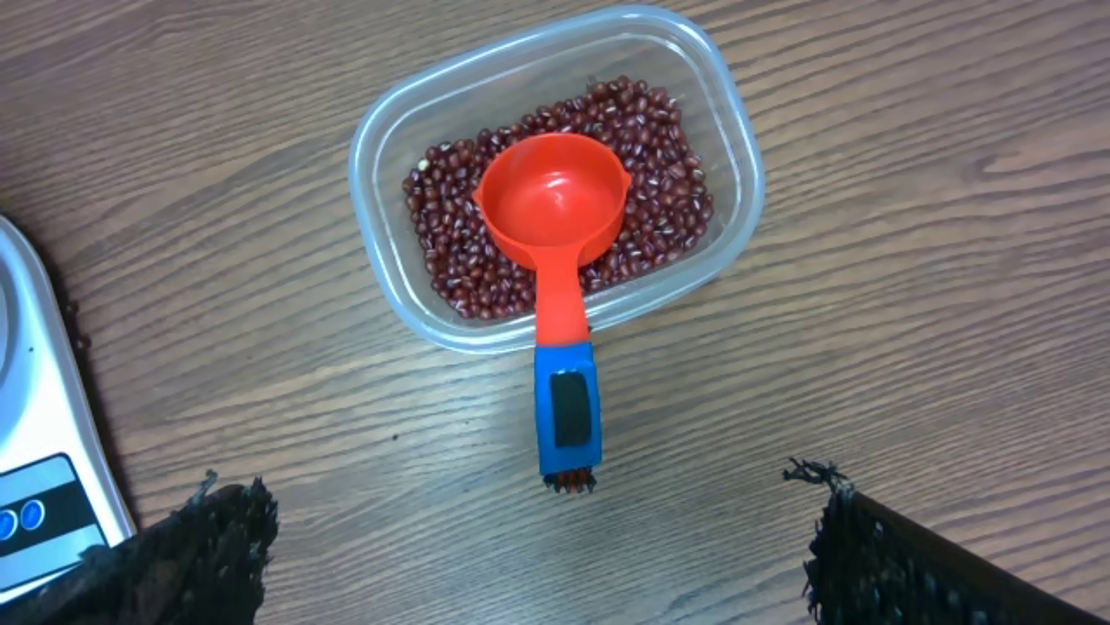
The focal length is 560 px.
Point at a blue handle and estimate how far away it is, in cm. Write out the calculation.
Pixel: (568, 398)
Opposite edges: (563, 347), (572, 469)
Size in pixels = sqrt((572 - 563)^2 + (469 - 347)^2) = 122 px
Physical size ≈ 4.3 cm
Distance from the camera = focal length * physical size / size in pixels = 560 * 4.3 / 122 = 19.7 cm
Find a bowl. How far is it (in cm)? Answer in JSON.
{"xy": [642, 42], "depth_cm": 23.4}
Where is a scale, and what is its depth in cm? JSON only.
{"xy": [63, 511], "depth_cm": 27.5}
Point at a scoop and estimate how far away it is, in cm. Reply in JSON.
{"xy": [548, 197], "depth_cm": 26.5}
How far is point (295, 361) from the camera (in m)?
0.295
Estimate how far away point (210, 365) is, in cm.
29.6
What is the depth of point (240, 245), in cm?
29.9
